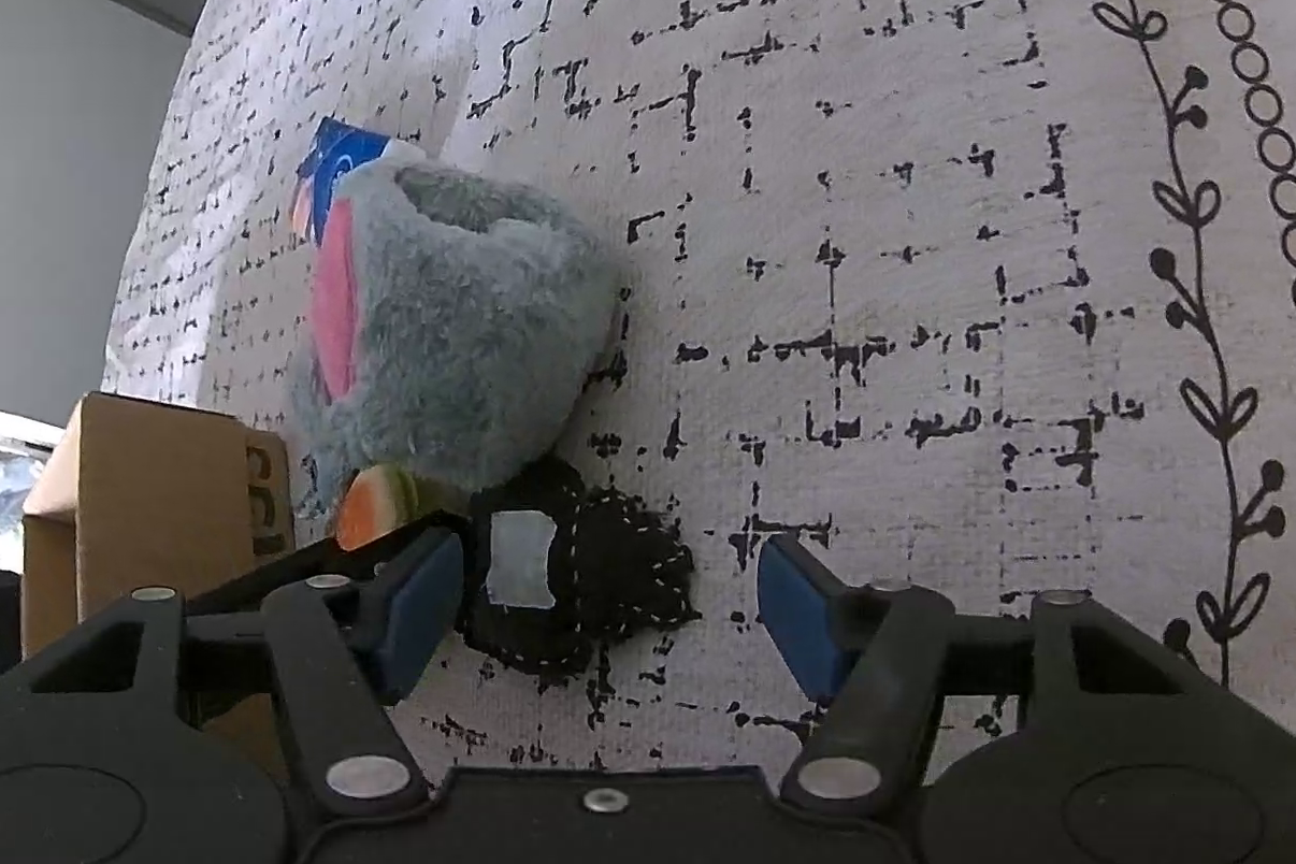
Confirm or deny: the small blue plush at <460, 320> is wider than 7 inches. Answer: no
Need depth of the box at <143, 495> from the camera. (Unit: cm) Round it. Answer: 27
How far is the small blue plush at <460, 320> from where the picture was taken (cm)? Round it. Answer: 17
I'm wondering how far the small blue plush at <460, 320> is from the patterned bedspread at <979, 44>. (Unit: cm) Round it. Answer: 14
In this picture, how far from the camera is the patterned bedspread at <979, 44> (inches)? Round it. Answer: 7
